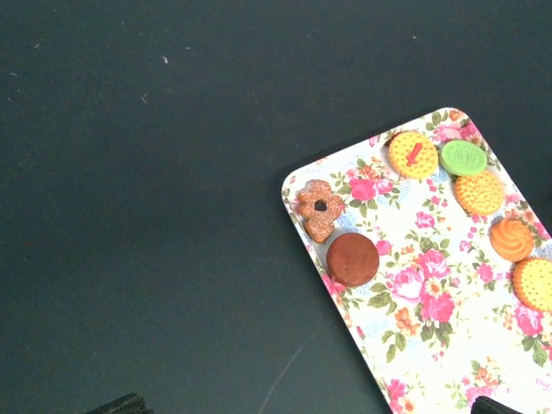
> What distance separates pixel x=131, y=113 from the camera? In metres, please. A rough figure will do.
approximately 0.35 metres
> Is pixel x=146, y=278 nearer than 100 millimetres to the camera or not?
no
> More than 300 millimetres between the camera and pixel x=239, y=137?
yes
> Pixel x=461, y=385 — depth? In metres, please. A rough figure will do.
approximately 0.29 metres
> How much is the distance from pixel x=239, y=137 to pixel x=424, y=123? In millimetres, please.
approximately 183 millimetres
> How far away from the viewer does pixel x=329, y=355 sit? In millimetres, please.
approximately 298 millimetres
